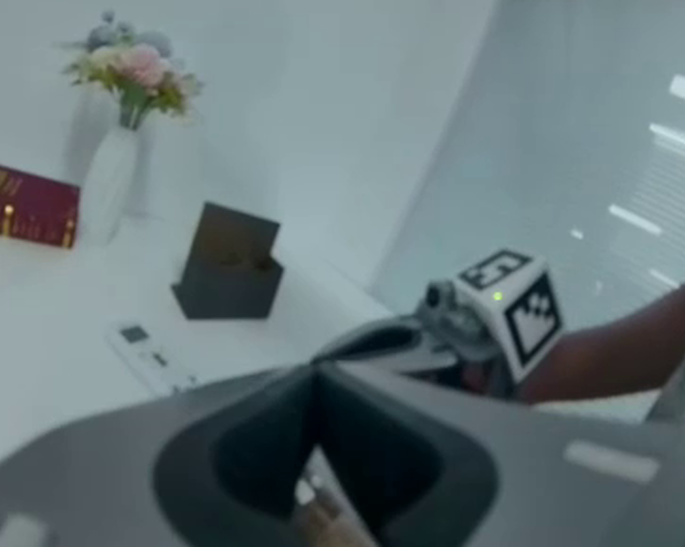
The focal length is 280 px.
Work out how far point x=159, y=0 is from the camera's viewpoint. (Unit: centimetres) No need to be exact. The camera is 35 centimetres from point x=159, y=0.
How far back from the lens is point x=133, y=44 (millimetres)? Close to 256 millimetres.
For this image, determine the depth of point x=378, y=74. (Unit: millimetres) The depth is 880 millimetres.
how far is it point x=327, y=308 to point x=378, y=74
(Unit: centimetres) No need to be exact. Best guess: 85 centimetres.
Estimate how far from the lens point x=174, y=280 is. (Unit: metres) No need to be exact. About 0.45 metres from the camera.
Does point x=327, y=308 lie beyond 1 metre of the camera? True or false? false
